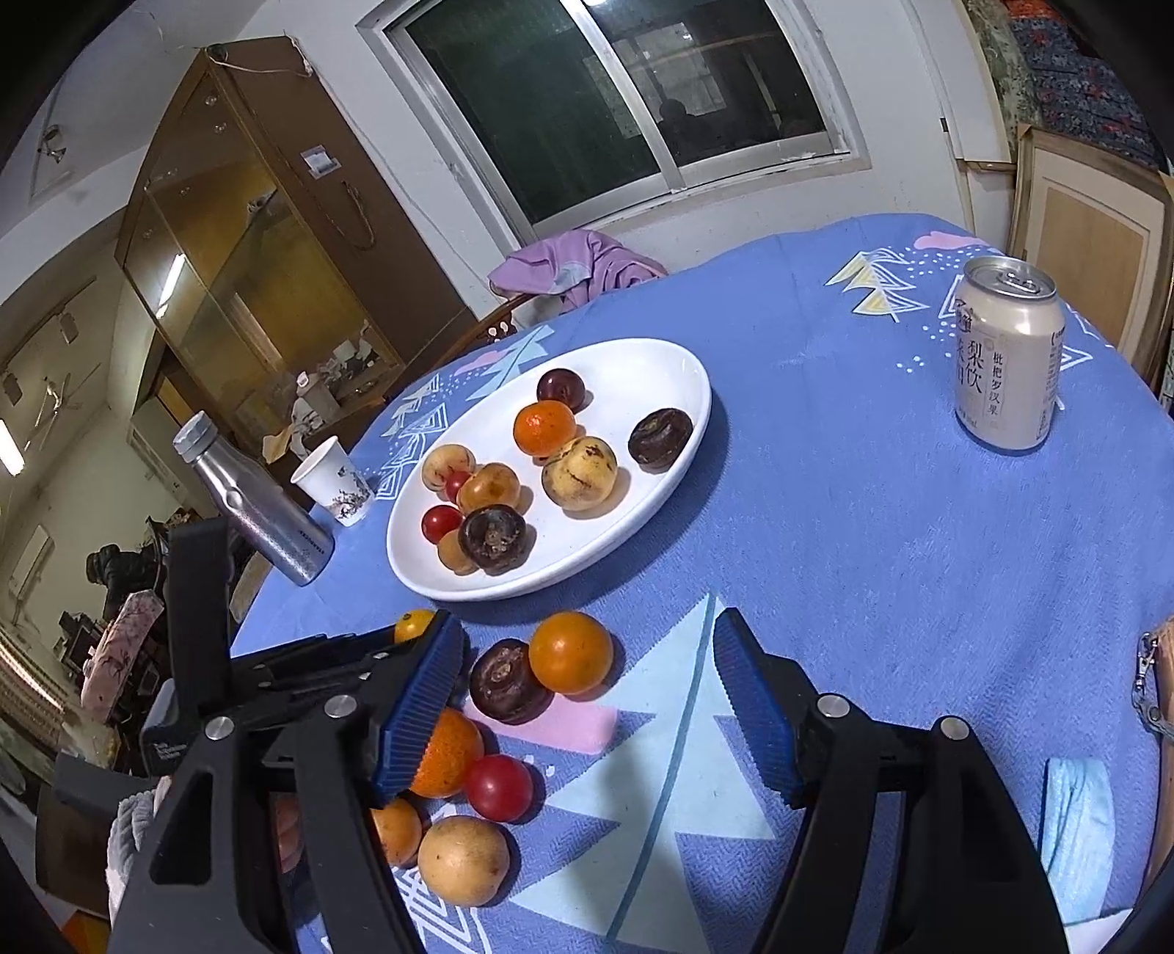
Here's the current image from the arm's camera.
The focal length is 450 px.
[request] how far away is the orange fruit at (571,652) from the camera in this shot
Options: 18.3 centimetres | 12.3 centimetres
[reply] 18.3 centimetres
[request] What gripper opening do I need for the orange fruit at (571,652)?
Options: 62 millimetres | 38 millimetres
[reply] 38 millimetres
